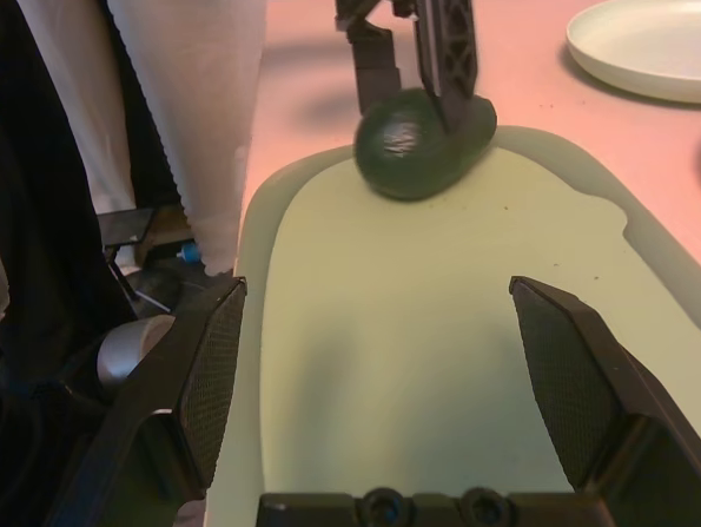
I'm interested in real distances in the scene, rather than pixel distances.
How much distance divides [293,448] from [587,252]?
0.530 ft

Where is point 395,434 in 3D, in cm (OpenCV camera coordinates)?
(1.6, 6.2, 16.8)

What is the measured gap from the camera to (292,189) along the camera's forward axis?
291 millimetres

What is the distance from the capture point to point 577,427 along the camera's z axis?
0.091 meters

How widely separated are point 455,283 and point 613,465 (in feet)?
0.456

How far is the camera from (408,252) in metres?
0.237

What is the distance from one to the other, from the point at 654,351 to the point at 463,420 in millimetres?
81

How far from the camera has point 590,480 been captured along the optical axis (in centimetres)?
8.6

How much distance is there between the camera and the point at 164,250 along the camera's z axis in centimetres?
102.2

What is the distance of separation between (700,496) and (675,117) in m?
0.311

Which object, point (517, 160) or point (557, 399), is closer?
point (557, 399)

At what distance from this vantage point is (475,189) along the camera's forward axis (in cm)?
26.8

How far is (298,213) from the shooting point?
0.270 m

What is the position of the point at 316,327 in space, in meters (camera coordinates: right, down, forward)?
(-0.015, 0.029, 0.209)

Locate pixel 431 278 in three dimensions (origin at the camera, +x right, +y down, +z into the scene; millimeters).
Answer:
(39, 7, 222)

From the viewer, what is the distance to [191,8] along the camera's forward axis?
28.78 inches

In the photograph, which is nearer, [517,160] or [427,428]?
[427,428]

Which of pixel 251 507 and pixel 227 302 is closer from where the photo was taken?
pixel 227 302

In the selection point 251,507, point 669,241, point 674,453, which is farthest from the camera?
point 669,241

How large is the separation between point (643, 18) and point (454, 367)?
16.15 inches

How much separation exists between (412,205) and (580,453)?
18.8 centimetres

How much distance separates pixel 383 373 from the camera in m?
0.188

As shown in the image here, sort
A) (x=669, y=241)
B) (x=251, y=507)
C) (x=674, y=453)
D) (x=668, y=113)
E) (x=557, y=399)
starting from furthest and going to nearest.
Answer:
(x=668, y=113) > (x=669, y=241) > (x=251, y=507) > (x=557, y=399) > (x=674, y=453)
